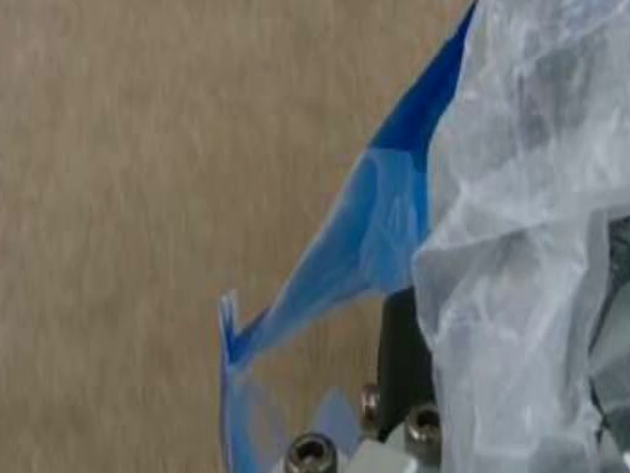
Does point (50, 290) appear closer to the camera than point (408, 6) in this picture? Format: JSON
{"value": true}

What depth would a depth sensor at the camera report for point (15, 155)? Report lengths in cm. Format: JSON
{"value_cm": 47.5}

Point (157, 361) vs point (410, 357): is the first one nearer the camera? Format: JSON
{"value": false}

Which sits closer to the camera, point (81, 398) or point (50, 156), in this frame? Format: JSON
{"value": "point (81, 398)"}

